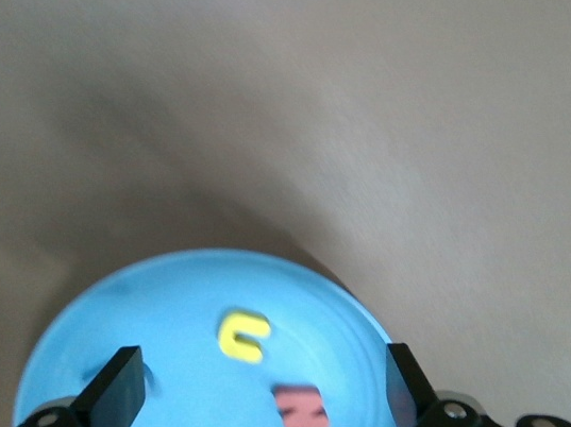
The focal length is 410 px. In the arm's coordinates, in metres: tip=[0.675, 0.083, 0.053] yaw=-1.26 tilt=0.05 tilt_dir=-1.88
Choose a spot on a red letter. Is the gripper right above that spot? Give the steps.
Red letter: pixel (301, 413)
Going straight down, the gripper lands at: (266, 303)
Offset right in the image ≈ 0.017 m
Offset up in the image ≈ -0.063 m
Image right, in the arm's axes = (cos(yaw), sin(yaw)) = (cos(-1.26), sin(-1.26)) = (0.306, -0.952)
Image up, in the arm's axes = (-sin(yaw), cos(yaw)) = (0.952, 0.306)
Move = offset right * image right + offset up * image up = 0.017 * (0.306, -0.952) + (-0.063) * (0.952, 0.306) = (-0.055, -0.035) m
Goal = tip + move = (0.675, 0.083) + (-0.055, -0.035) = (0.620, 0.048) m
Length of the move = sqrt((-0.055)^2 + (-0.035)^2) = 0.065 m
Lined up (within 0.02 m)? 0.065 >= 0.02, so no
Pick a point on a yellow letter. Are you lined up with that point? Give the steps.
Yellow letter: pixel (229, 336)
Going straight down, the gripper lands at: (266, 303)
Offset right in the image ≈ -0.020 m
Offset up in the image ≈ -0.017 m
Image right, in the arm's axes = (cos(yaw), sin(yaw)) = (cos(-1.26), sin(-1.26)) = (0.306, -0.952)
Image up, in the arm's axes = (-sin(yaw), cos(yaw)) = (0.952, 0.306)
Move = offset right * image right + offset up * image up = -0.020 * (0.306, -0.952) + (-0.017) * (0.952, 0.306) = (-0.022, 0.014) m
Goal = tip + move = (0.675, 0.083) + (-0.022, 0.014) = (0.653, 0.097) m
Length of the move = sqrt((-0.022)^2 + 0.014^2) = 0.026 m
Lined up (within 0.02 m)? 0.026 >= 0.02, so no
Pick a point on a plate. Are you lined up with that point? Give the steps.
Plate: pixel (111, 316)
Going straight down, the gripper lands at: (266, 303)
Offset right in the image ≈ -0.076 m
Offset up in the image ≈ 0.000 m
Image right, in the arm's axes = (cos(yaw), sin(yaw)) = (cos(-1.26), sin(-1.26)) = (0.306, -0.952)
Image up, in the arm's axes = (-sin(yaw), cos(yaw)) = (0.952, 0.306)
Move = offset right * image right + offset up * image up = -0.076 * (0.306, -0.952) + 0.000 * (0.952, 0.306) = (-0.023, 0.072) m
Goal = tip + move = (0.675, 0.083) + (-0.023, 0.072) = (0.652, 0.155) m
Length of the move = sqrt((-0.023)^2 + 0.072^2) = 0.076 m
Lined up (within 0.02 m)? 0.076 >= 0.02, so no
